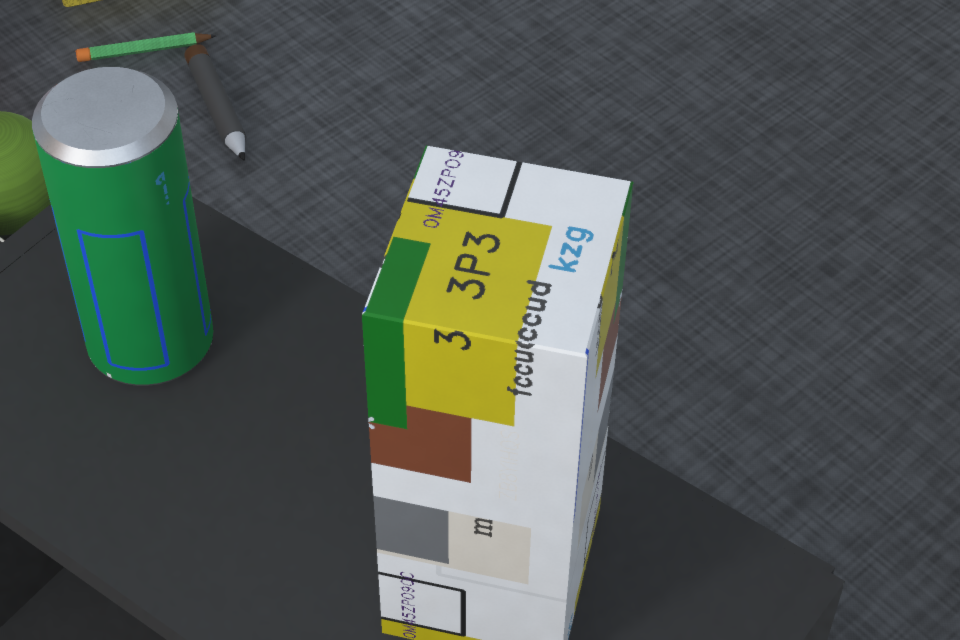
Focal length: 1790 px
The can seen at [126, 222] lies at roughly sixty-six centimetres from the camera.
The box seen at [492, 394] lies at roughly fifty-four centimetres from the camera.
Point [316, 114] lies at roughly one hundred nineteen centimetres from the camera.
